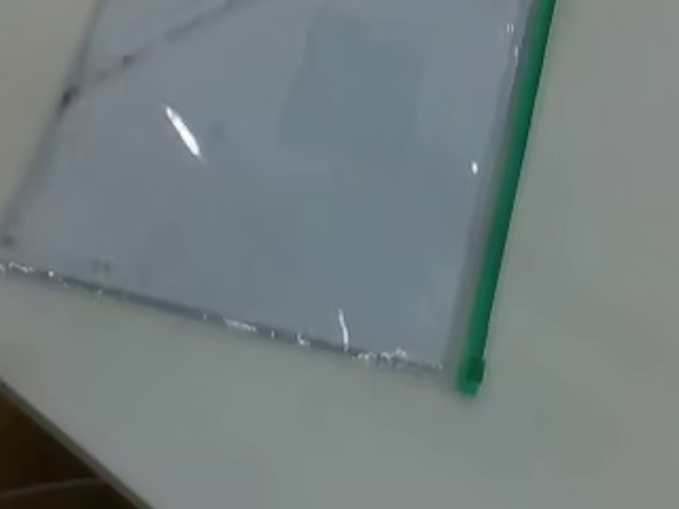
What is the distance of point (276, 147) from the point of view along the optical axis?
64.7 cm

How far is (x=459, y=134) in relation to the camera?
66.1cm

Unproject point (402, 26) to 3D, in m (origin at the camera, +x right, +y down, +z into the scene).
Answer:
(0.033, -0.122, 0.695)

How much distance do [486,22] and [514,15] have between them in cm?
1.6

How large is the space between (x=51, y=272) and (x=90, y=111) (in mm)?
95

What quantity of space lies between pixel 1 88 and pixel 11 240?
9.1 centimetres

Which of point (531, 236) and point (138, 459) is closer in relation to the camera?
point (138, 459)

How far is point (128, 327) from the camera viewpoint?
58.9 centimetres

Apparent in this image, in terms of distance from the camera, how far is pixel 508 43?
2.280 ft

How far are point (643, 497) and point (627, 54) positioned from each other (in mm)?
252

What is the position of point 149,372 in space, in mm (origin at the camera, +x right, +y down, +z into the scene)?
(-85, 53, 577)

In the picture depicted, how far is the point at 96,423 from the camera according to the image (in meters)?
0.563

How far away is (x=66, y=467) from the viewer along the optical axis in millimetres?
1365

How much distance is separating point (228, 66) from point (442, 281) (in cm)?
16.3

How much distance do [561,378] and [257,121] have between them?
19.9 centimetres

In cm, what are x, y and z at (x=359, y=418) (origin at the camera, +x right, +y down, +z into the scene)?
(0.9, 7.4, 57.4)

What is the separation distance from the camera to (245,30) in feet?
2.247

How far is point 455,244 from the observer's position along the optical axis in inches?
24.67

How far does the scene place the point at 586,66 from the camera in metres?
0.692
